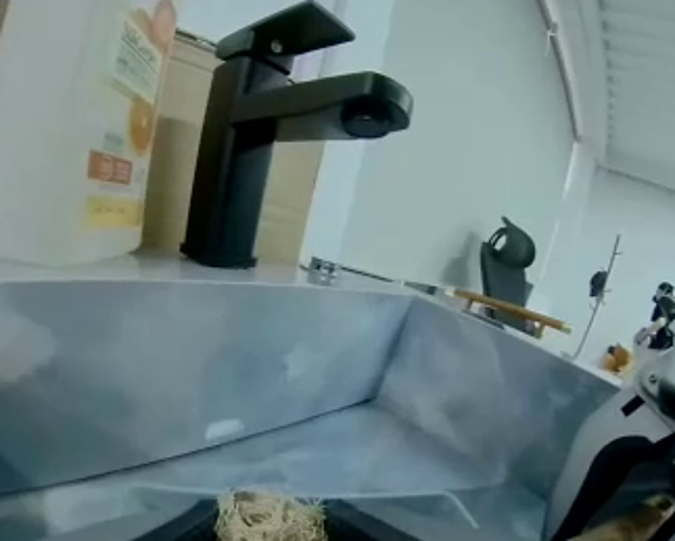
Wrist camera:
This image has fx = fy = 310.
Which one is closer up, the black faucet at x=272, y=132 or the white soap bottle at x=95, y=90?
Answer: The white soap bottle
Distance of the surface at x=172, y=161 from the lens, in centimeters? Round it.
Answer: 26 centimeters
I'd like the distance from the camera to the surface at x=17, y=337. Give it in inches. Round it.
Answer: 4 inches
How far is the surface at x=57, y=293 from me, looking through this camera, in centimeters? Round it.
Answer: 11 centimeters
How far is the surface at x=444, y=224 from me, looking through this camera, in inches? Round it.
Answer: 47 inches
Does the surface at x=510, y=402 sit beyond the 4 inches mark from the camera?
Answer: Yes
